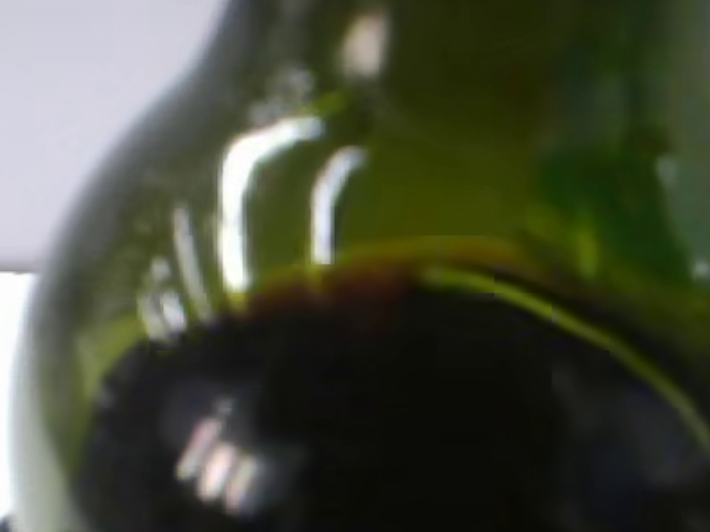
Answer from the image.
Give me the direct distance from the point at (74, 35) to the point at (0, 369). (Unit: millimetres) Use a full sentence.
A string stretched from the point at (74, 35) to the point at (0, 369) would measure 140 millimetres.

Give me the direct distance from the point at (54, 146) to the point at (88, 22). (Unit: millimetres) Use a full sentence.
A string stretched from the point at (54, 146) to the point at (88, 22) would measure 56 millimetres.

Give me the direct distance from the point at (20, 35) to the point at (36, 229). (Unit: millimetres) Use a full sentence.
A string stretched from the point at (20, 35) to the point at (36, 229) would measure 86 millimetres.

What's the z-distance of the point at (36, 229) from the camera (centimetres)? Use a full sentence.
From the viewpoint of this photo, the point at (36, 229) is 40.2 centimetres away.

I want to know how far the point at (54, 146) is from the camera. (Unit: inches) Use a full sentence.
From the lens, the point at (54, 146) is about 15.2 inches away.

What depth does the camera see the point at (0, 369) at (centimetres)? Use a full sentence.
From the lens, the point at (0, 369) is about 33.0 centimetres away.

